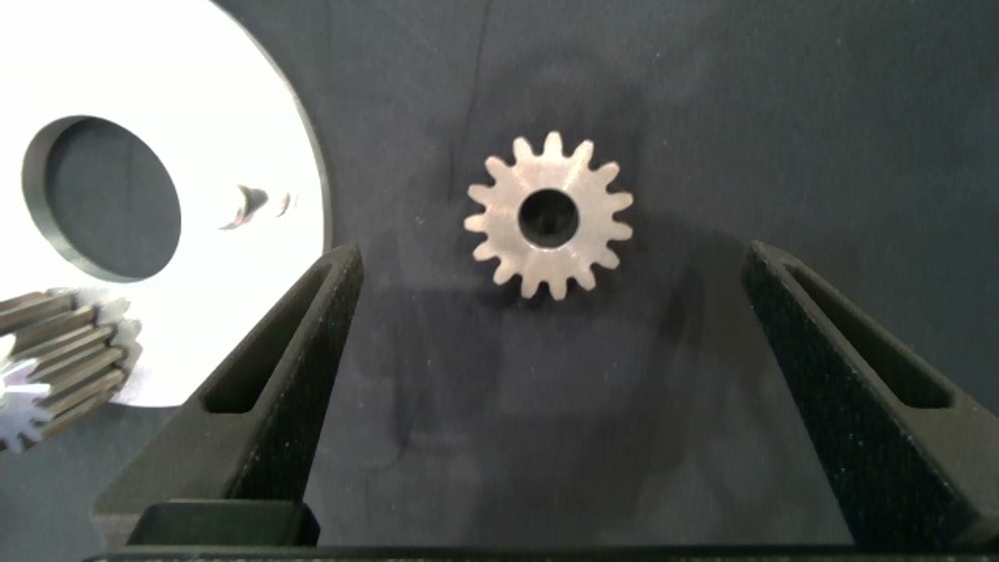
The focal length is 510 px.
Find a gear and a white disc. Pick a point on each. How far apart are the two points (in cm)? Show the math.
Gear: pixel (547, 224), depth ≈ 14.9 cm
White disc: pixel (147, 64), depth ≈ 14.0 cm
Difference in the image plane ≈ 12.0 cm
Depth difference = 14.9 - 14.0 = 0.9 cm
Straight-line distance = √(difference in the image plane² + depth difference²) = √(12.0² + 0.9²) = 12.0 cm
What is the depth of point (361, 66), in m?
0.14
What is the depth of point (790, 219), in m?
0.14
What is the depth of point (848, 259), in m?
0.15
